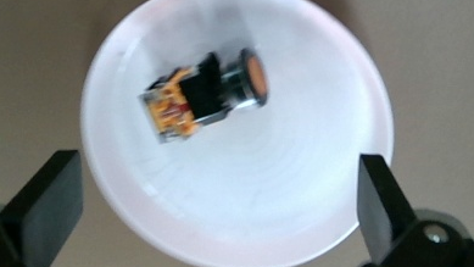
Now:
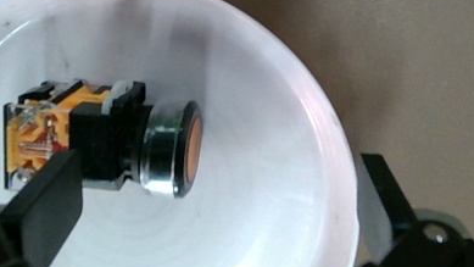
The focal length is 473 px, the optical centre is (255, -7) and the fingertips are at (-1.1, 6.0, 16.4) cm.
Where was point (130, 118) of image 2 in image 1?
[211, 71]
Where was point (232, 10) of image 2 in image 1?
out of view
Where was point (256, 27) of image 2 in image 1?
out of view
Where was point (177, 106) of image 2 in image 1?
[236, 55]
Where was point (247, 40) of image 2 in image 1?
out of view
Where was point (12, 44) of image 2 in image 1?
[129, 63]
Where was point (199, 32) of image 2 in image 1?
[231, 6]
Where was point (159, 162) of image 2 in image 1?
[240, 91]
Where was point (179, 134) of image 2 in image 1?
[242, 68]
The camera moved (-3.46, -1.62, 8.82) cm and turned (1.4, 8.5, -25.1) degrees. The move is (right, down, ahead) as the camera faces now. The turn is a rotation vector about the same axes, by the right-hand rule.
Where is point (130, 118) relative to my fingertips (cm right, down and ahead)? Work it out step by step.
Same point in image 1: (211, 71)
Lens distortion: small
With the camera's turn undone = (211, 71) rotated by (-1.4, -8.5, 25.1) degrees = (108, 43)
Disparity in y = 43 - 118 = -75 px
Pixels from centre = 43 - (-7) = 50 px
Depth = (focal length * move down - pixels from centre * move ahead) / disparity = (473 * (-1.62) - 50 * 8.82) / (-75) = (-766.26 - 441) / (-75) = -1207.26 / (-75) = 16.1 cm
Right of the camera = (x - centre x) * depth / focal length = (130 - 255) * 16.1 / 473 = -4.3 cm
Down from the camera = (y - centre y) * depth / focal length = (118 - (-7)) * 16.1 / 473 = 4.3 cm
Offset = (right, down, depth) - fingertips = (-4.3, 4.3, 16.1) - (-1.1, 6.0, 16.4) = (-3.2, -1.7, -0.3) cm
Between the fingers? maybe
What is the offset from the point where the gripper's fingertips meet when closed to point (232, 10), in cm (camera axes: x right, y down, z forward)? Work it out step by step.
Same point in image 1: out of view, so can't triangulate
Depth by eye: about 17.4 cm
Right of the camera = (x - centre x) * depth / focal length = (232 - 255) * 17.4 / 473 = -0.8 cm
Down from the camera = (y - centre y) * depth / focal length = (10 - (-7)) * 17.4 / 473 = 0.6 cm
Offset = (right, down, depth) - fingertips = (-0.8, 0.6, 17.4) - (-1.1, 6.0, 16.4) = (0.3, -5.4, 1.0) cm
Between the fingers? no
